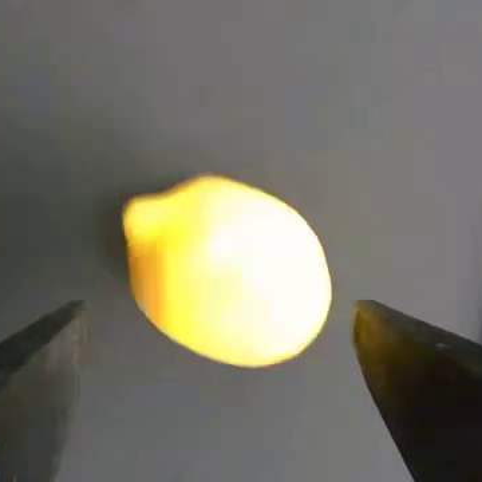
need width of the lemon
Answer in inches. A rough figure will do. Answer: 2 in
